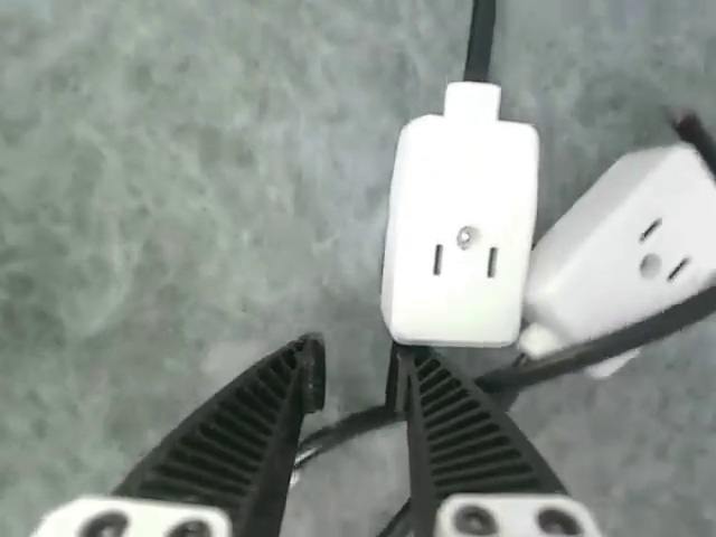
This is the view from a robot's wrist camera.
[request] What does the plug at 463,187 measure across? I need it in cm. Reply in plain English.
[reply] For the plug at 463,187, the width is 3.3 cm.
[request] distance camera the plug at 463,187
I need it in cm. Reply in plain English.
[reply] The plug at 463,187 appears at a camera distance of 11.3 cm.
[request] How long would the plug at 463,187 be if I held it up to a ruler? I need it in cm. Reply in plain English.
[reply] Taking its longest dimension, the plug at 463,187 measures about 6.0 cm.
